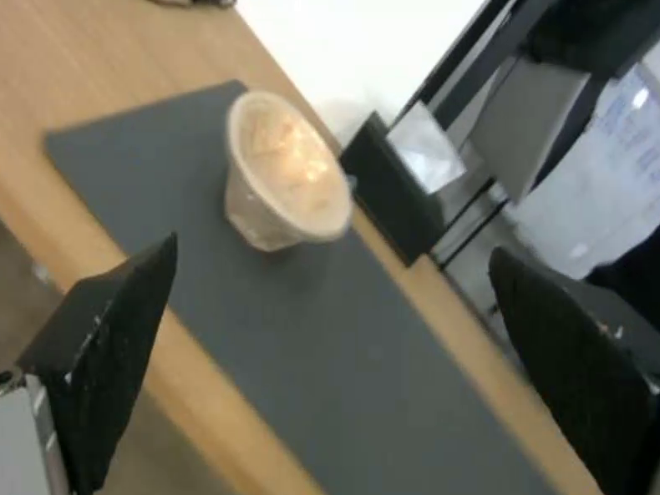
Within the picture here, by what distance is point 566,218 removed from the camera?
2.71m

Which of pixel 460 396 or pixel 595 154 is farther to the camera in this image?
pixel 595 154

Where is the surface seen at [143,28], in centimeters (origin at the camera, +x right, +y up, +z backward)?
(-22.4, 19.7, -47.4)

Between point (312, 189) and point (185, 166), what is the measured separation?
154 mm

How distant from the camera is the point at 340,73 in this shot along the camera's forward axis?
825 mm

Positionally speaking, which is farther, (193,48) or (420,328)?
(420,328)

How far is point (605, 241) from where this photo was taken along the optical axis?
2693 millimetres

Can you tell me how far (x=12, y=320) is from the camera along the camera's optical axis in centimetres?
95.6

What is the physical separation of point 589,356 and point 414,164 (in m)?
0.67

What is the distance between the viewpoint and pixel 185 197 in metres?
0.37

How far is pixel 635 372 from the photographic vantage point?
7.9cm

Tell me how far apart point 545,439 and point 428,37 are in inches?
26.04

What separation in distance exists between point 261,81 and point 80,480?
0.67 meters

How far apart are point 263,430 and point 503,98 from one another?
194.4 cm

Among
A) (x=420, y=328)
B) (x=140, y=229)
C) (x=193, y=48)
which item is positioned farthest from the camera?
(x=420, y=328)

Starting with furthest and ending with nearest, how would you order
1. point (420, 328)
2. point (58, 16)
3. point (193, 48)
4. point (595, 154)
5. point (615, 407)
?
point (595, 154) > point (420, 328) > point (193, 48) > point (58, 16) > point (615, 407)

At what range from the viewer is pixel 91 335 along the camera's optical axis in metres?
0.08

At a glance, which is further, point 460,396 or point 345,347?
point 460,396

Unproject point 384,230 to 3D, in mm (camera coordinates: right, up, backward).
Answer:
(96, 22, -728)

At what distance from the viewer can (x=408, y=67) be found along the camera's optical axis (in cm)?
80.5

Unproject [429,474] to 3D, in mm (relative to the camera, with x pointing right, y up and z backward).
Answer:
(109, -187, -446)

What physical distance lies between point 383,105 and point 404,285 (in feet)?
0.97

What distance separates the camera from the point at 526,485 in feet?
2.14
